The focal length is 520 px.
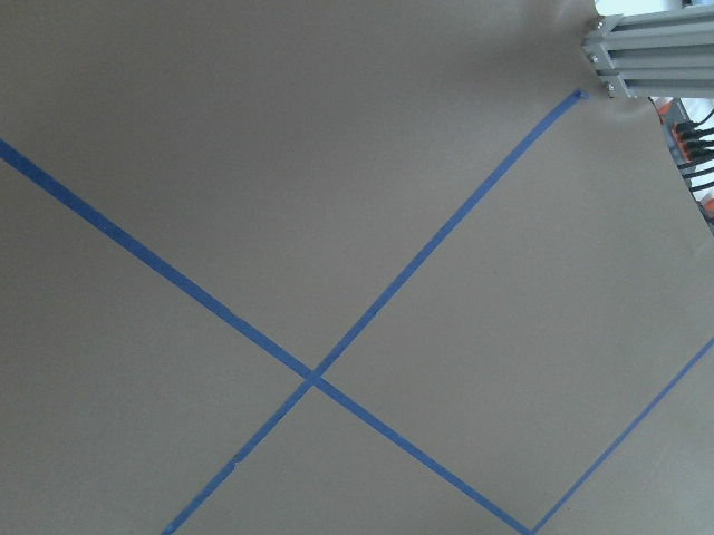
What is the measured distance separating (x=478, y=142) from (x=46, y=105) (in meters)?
0.323

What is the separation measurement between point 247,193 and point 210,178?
2.9 centimetres

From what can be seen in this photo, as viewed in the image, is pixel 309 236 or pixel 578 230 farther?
pixel 578 230

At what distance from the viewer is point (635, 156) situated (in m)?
0.509

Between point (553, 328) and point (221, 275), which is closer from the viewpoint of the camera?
point (221, 275)

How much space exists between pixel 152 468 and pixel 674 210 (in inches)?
22.51

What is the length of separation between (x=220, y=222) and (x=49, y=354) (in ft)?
0.514

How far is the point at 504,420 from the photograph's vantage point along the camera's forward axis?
1.854ft

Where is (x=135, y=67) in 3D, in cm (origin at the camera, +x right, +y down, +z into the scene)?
(-14.6, -13.4, 34.0)

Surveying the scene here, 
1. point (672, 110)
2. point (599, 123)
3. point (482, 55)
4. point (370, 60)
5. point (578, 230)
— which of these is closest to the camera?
point (370, 60)

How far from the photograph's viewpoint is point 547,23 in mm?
431

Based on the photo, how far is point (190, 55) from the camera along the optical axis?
13.74 inches

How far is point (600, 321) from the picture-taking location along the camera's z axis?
1.862ft

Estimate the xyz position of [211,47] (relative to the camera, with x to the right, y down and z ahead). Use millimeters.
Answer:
(-99, -152, 352)

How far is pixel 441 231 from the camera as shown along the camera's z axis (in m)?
0.461

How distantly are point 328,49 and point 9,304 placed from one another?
0.288 m

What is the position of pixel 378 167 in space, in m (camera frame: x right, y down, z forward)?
(0.017, -0.084, 0.422)

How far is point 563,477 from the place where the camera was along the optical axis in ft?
2.074

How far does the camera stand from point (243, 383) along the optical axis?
0.441m

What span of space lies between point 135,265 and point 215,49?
16.3cm

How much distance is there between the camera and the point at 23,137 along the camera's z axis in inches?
13.02

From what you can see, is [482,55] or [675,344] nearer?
[482,55]

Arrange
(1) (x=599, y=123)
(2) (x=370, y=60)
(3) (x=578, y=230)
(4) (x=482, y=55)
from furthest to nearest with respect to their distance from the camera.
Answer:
(3) (x=578, y=230) → (1) (x=599, y=123) → (4) (x=482, y=55) → (2) (x=370, y=60)
